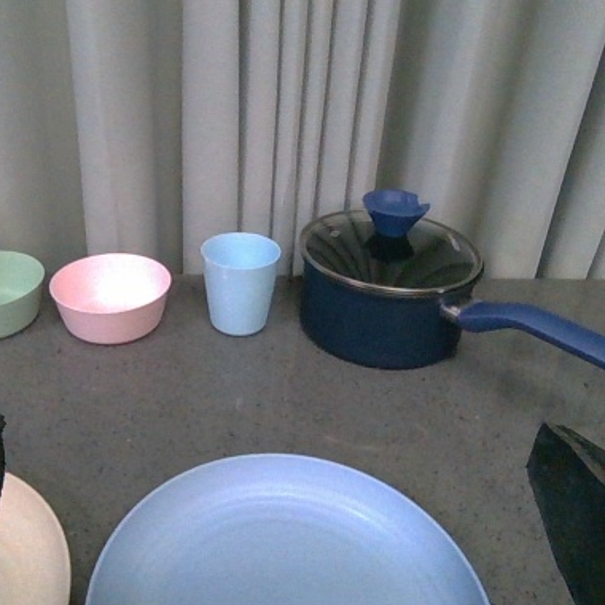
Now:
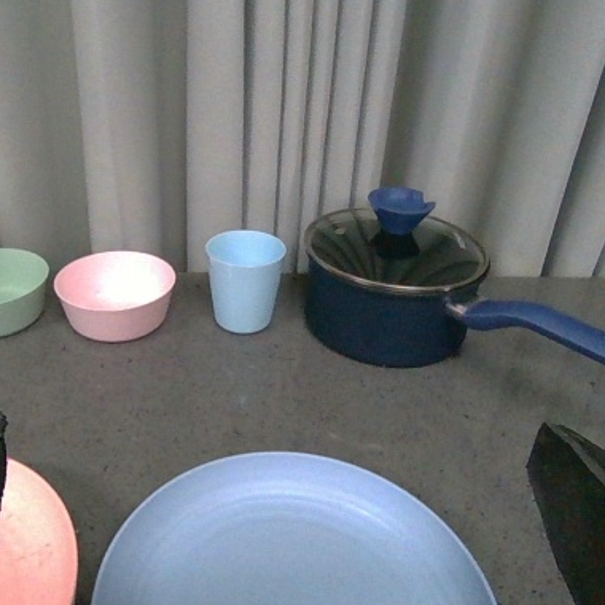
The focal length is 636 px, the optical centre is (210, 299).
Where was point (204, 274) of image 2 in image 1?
[200, 276]
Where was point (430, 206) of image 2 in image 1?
[425, 208]
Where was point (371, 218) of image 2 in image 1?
[366, 221]
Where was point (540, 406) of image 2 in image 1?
[534, 408]
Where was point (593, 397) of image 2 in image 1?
[587, 398]
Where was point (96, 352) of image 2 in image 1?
[91, 354]
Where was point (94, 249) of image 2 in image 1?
[90, 251]
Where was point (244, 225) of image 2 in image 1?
[239, 227]
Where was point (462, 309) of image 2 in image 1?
[456, 311]
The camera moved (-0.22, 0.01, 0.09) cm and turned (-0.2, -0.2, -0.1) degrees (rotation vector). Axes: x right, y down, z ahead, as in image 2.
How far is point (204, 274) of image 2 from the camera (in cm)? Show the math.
Match in image 1: (200, 276)
Lens distortion: small
Without the rotation = (200, 276) rotated by (0.2, 0.2, 0.1) degrees = (202, 274)
Shift in x = 202 - 204 = -2 px, too small to triangulate
Estimated depth ~ 72.4 cm
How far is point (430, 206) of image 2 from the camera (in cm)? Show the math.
Match in image 1: (425, 208)
Lens distortion: small
Without the rotation = (425, 208) rotated by (0.2, 0.2, 0.1) degrees = (428, 206)
Shift in x = 428 - 430 = -2 px, too small to triangulate
Estimated depth ~ 56.1 cm
